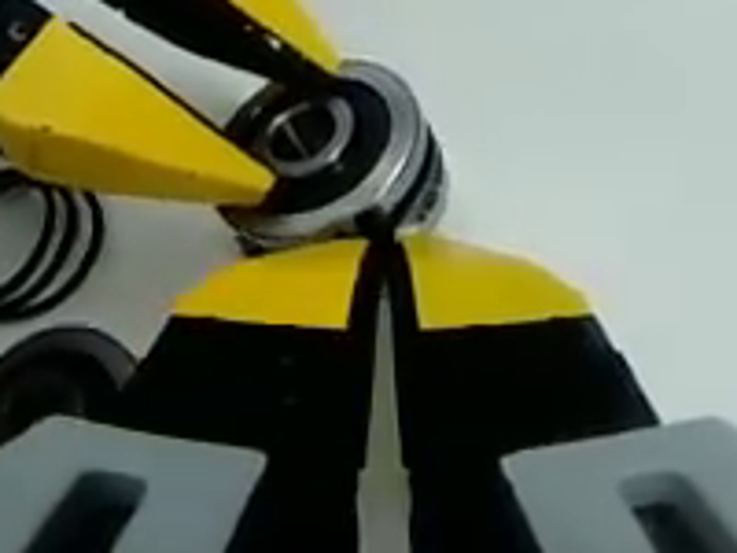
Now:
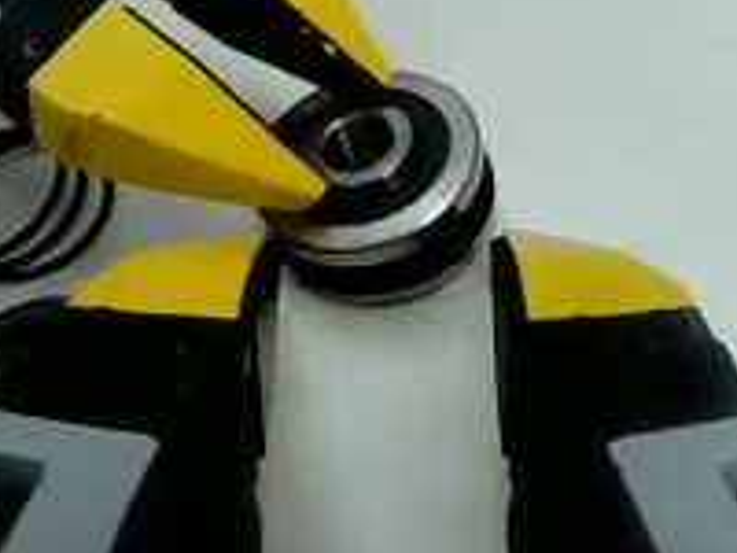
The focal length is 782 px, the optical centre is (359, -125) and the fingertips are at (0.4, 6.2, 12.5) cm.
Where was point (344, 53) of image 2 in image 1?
[289, 47]
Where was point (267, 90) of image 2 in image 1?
[219, 89]
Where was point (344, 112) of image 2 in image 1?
[290, 104]
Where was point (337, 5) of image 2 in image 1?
[279, 1]
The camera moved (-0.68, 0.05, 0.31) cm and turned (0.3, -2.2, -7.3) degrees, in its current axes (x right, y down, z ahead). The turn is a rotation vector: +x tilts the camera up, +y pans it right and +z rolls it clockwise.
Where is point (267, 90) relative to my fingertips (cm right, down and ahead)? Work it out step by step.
In image 1: (219, 89)
Lens distortion: too large to triangulate
Depth by eye ≈ 18.2 cm
Right of the camera ≈ -2.2 cm
Down from the camera ≈ 5.2 cm
From the fingertips = (right, down, depth) - fingertips = (-2.2, 5.2, 18.2) - (0.4, 6.2, 12.5) = (-2.6, -1.0, 5.7) cm
Between the fingers? no
